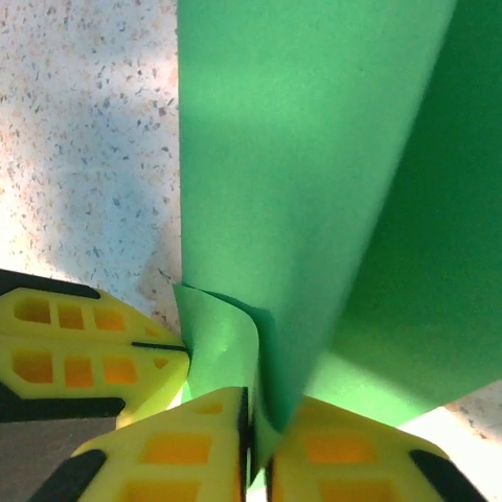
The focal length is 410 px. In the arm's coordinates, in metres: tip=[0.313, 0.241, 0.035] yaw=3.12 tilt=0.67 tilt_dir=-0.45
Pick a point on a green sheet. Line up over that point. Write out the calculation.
Green sheet: at (302, 91)
Where the gripper would land: (304, 368)
Offset right in the image ≈ -0.002 m
Offset up in the image ≈ 0.071 m
Image right, in the arm's axes = (cos(yaw), sin(yaw)) = (cos(3.12), sin(3.12)) = (-1.000, 0.022)
Image up, in the arm's axes = (-sin(yaw), cos(yaw)) = (-0.022, -1.000)
Move = offset right * image right + offset up * image up = -0.002 * (-1.000, 0.022) + 0.071 * (-0.022, -1.000) = (0.000, -0.071) m
Target = tip + move = (0.313, 0.241) + (0.000, -0.071) = (0.313, 0.170) m
Length of the move = sqrt(0.000^2 + (-0.071)^2) = 0.071 m
Lined up to begin with (within 0.02 m)? 0.071 >= 0.02, so no
